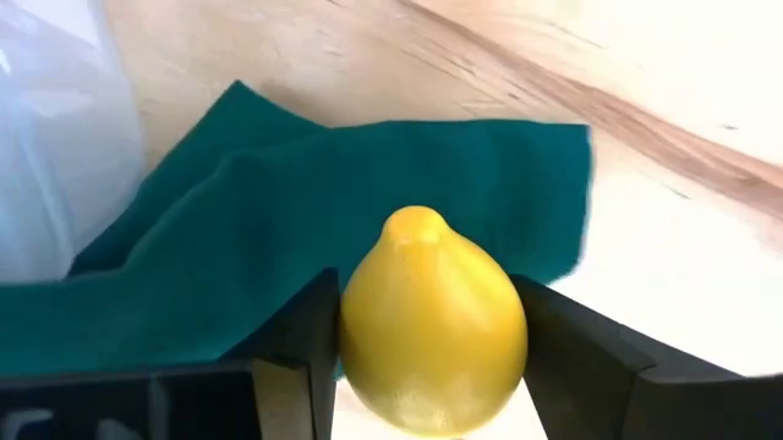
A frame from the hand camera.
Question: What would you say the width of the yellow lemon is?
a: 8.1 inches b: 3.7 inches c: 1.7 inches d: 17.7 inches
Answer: c: 1.7 inches

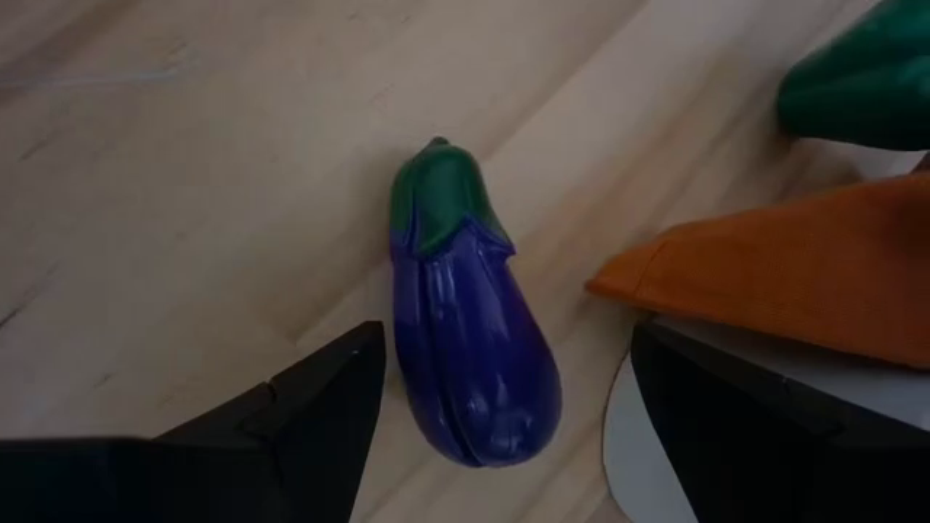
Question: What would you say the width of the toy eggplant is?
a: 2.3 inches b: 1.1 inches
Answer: b: 1.1 inches

